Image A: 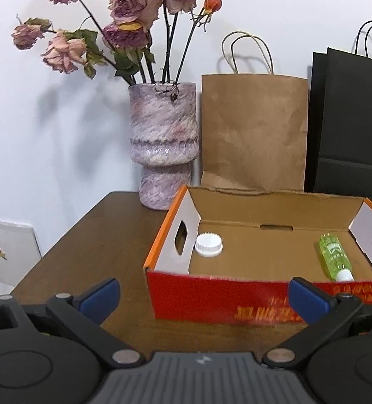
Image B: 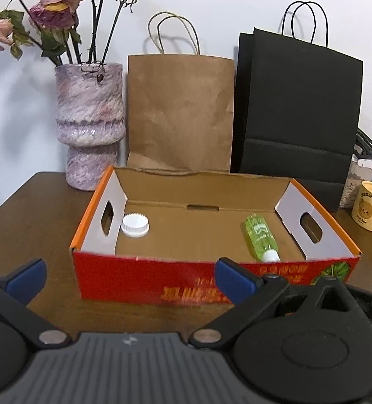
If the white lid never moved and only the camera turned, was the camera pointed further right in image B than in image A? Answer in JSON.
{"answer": "yes"}

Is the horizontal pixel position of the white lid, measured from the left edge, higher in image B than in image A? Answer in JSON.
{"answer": "no"}

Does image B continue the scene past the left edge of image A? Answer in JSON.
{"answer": "no"}

